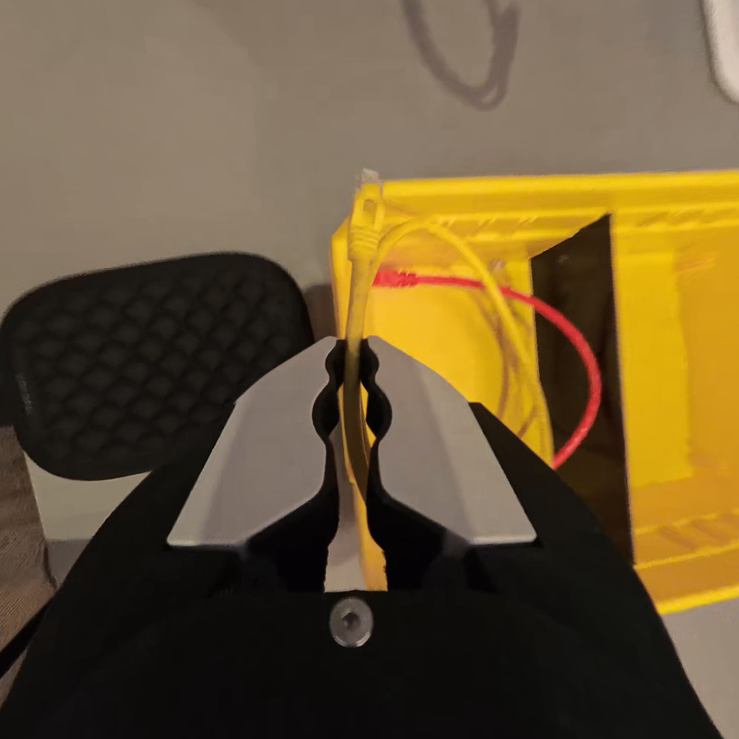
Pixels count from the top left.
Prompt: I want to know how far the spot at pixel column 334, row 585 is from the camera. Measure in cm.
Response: 26.6

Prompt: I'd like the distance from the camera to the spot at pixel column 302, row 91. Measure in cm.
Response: 25.0

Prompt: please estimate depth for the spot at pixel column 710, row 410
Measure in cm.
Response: 29.1

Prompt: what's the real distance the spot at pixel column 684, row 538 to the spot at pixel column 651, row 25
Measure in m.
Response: 0.382

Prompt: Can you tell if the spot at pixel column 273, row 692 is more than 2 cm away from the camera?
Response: Yep

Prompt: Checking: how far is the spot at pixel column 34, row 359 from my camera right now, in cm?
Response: 20.9

